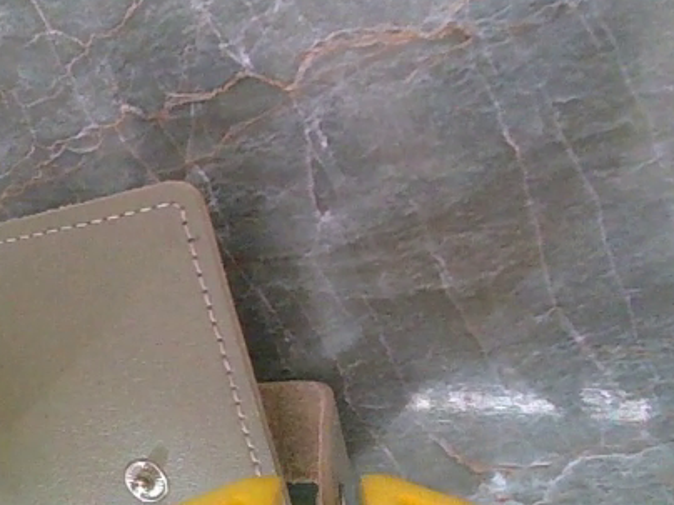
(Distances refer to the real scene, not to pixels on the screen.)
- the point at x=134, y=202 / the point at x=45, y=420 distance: 5.1 centimeters
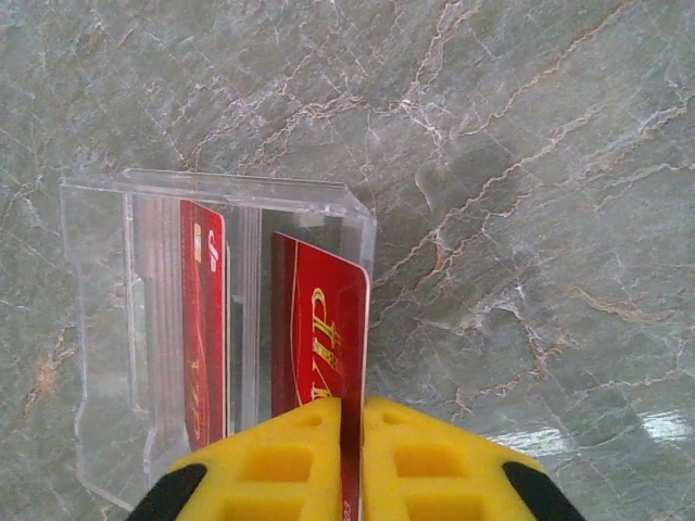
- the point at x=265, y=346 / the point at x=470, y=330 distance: 7.3 centimeters
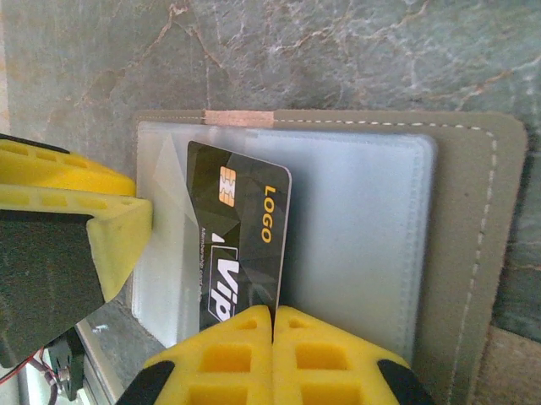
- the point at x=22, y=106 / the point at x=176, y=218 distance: 39.1 centimeters
